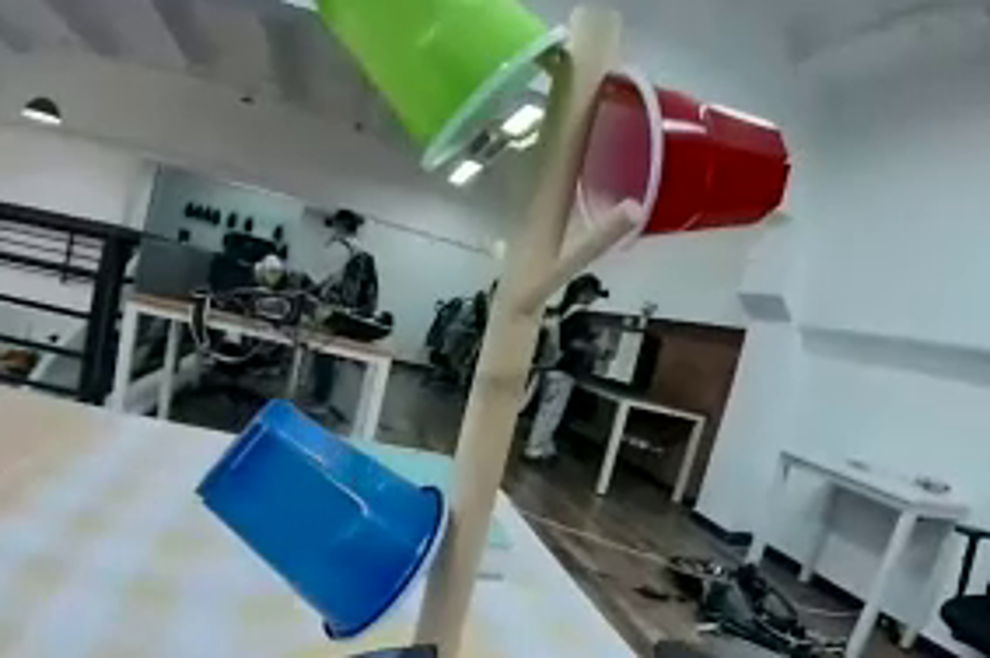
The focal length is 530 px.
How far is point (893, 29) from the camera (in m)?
2.567
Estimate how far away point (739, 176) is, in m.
0.204
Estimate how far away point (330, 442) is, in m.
0.188
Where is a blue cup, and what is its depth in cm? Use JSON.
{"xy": [316, 516], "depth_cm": 17.5}
